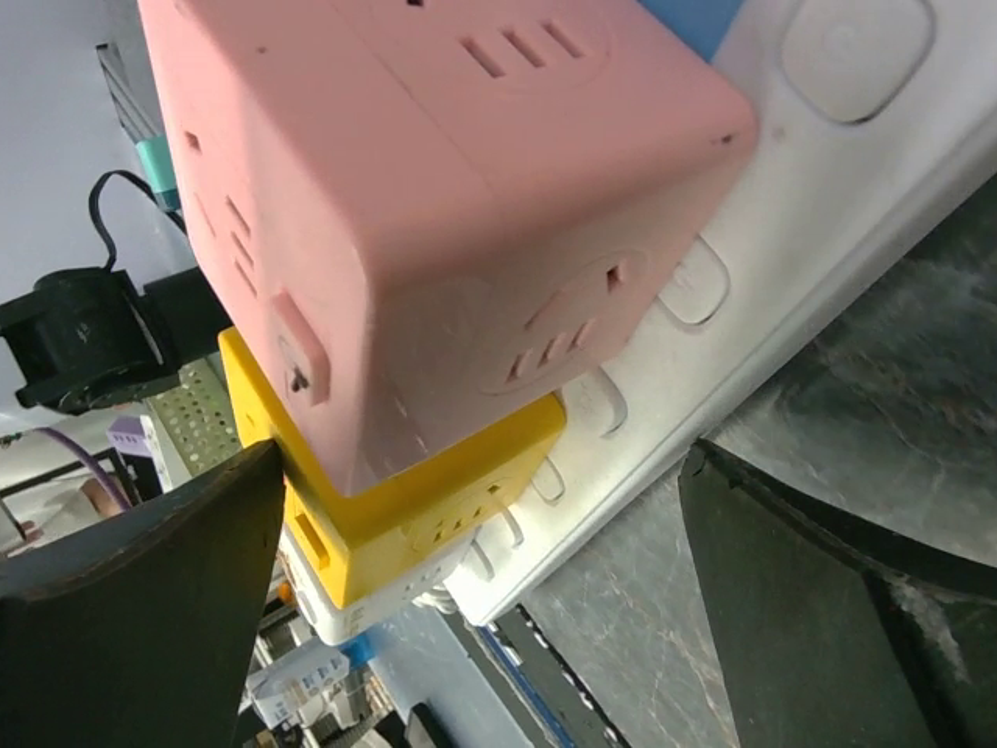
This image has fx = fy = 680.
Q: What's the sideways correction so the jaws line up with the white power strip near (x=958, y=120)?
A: 0.061 m to the right
